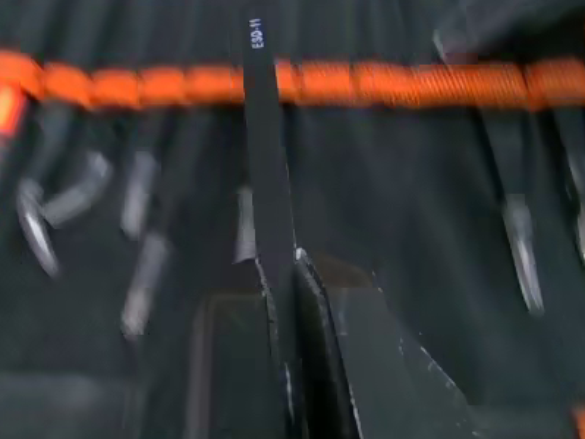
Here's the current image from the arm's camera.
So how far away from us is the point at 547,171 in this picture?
~158 millimeters
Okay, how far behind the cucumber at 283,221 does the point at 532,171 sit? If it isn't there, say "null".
null
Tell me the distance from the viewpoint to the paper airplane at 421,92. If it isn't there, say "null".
null
